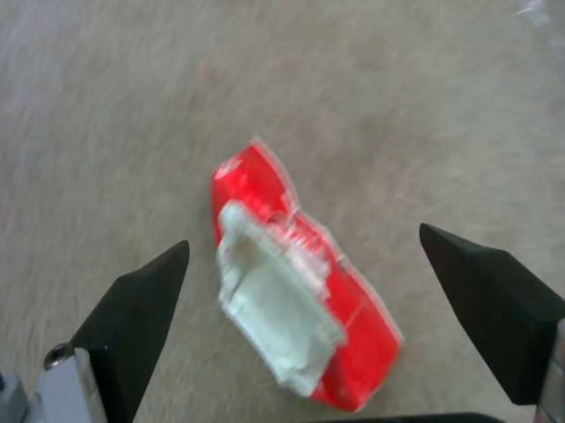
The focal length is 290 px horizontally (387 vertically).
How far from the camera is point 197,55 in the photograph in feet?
0.907

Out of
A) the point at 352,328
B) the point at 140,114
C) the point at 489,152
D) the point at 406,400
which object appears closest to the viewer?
the point at 352,328

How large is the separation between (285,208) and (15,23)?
275 millimetres

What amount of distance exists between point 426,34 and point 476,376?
0.909 feet

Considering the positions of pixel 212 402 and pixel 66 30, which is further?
pixel 66 30

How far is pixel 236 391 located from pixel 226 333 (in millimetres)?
30

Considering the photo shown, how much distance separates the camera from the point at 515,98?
327mm

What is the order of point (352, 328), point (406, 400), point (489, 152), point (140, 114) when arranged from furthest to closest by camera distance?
point (489, 152) > point (140, 114) > point (406, 400) > point (352, 328)

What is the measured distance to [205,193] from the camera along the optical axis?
0.770 feet

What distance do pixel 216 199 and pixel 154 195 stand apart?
0.058 meters

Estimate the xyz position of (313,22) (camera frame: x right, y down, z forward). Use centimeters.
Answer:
(3.4, -15.4, 31.4)

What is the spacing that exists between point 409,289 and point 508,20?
32.7 centimetres

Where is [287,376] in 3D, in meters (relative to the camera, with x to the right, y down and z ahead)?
(0.003, 0.080, 0.184)

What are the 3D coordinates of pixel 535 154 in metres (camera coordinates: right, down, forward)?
(0.269, -0.044, 0.305)

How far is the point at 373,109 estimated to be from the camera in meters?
0.289

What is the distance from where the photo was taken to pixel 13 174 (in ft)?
0.706

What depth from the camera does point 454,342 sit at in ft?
0.749

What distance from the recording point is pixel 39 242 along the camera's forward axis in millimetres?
204

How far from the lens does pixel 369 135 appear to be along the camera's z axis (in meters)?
0.278

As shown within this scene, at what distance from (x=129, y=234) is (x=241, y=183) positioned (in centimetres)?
9.1

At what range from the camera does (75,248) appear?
0.206m

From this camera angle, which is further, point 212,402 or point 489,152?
point 489,152
